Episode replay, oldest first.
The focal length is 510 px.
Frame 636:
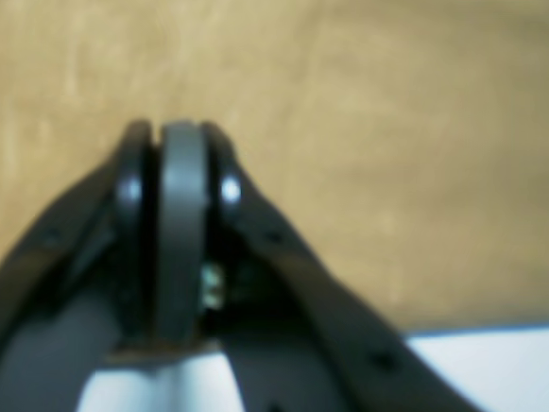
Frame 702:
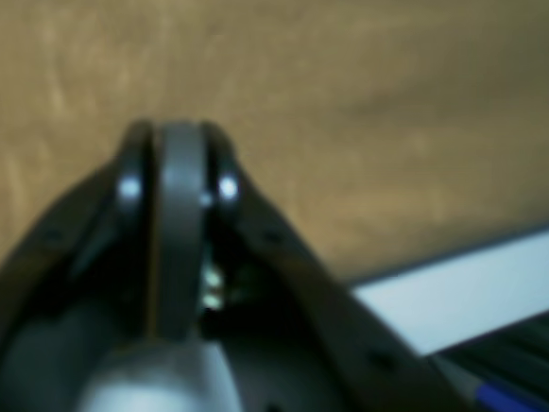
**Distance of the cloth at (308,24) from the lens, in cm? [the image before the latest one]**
around 15.4cm

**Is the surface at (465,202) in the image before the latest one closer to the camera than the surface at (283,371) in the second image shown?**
nope

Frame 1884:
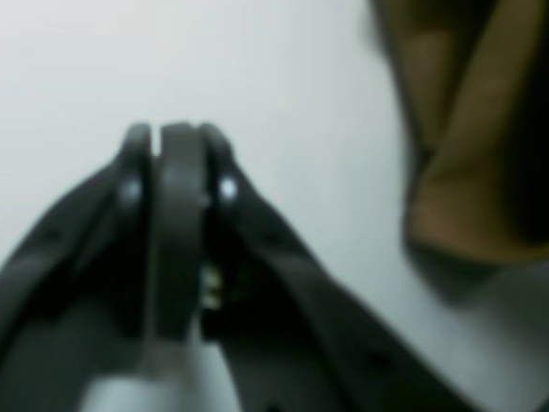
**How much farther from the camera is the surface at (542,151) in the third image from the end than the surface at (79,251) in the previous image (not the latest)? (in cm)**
11.8cm

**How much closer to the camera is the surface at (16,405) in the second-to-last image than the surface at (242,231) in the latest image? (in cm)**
2.5cm

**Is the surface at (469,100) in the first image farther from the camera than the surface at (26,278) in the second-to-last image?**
yep

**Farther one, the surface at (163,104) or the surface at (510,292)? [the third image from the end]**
the surface at (510,292)

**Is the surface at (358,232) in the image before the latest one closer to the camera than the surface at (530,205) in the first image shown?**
yep

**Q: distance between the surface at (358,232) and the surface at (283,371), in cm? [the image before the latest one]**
around 8.4cm

